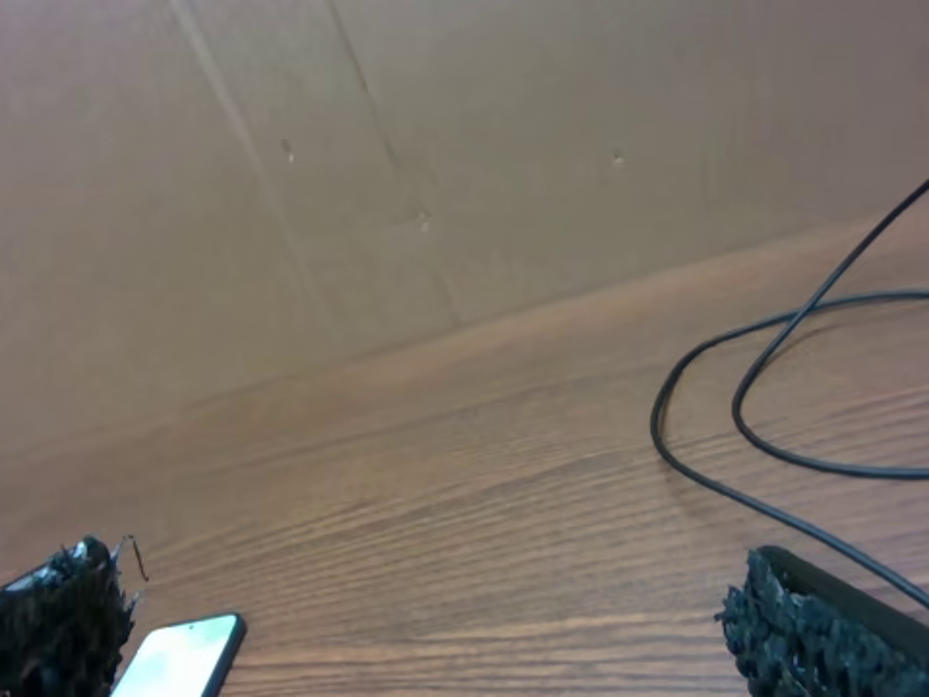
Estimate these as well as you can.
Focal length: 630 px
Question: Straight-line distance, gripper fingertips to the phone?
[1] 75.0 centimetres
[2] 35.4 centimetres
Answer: 2

